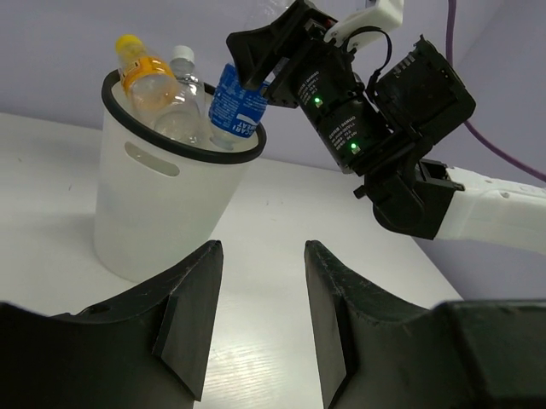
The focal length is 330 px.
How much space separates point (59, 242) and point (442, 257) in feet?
2.955

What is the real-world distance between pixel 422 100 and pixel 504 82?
2.479 ft

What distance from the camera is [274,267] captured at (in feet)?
2.016

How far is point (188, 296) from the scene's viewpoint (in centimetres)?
9.4

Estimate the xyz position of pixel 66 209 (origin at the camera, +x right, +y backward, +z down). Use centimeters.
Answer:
(-32.3, -51.0, 0.0)

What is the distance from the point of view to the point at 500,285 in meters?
0.801

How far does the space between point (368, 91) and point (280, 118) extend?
22.94 inches

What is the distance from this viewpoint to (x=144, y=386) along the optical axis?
6.8 cm

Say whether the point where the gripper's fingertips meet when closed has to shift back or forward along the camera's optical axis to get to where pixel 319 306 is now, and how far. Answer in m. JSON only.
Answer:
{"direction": "back", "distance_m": 0.047}

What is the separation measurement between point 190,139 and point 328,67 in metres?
0.155

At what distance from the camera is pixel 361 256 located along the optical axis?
76.4cm

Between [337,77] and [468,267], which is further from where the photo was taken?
[468,267]

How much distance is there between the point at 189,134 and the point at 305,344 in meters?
0.363

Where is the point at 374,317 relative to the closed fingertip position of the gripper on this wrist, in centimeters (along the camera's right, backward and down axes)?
(2.4, 8.8, 0.4)

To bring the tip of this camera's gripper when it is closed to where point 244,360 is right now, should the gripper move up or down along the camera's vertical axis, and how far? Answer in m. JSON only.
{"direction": "down", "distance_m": 0.191}

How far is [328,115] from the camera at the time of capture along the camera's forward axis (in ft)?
0.993

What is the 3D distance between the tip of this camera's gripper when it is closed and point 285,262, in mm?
499

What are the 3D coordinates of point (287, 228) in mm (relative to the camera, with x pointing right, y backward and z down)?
(25, -719, 42)

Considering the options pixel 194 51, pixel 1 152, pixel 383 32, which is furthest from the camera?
pixel 194 51

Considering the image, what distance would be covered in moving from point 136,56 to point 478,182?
1.207ft

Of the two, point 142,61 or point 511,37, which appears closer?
point 142,61

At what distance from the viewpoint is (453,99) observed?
0.856ft

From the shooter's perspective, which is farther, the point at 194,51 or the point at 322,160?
the point at 322,160

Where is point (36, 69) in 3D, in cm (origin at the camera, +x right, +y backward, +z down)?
(-43.1, -59.5, -25.2)

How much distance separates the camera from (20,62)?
1.902 feet

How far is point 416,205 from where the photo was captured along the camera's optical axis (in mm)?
290

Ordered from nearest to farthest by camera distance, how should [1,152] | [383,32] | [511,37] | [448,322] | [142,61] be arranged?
1. [448,322]
2. [383,32]
3. [142,61]
4. [1,152]
5. [511,37]
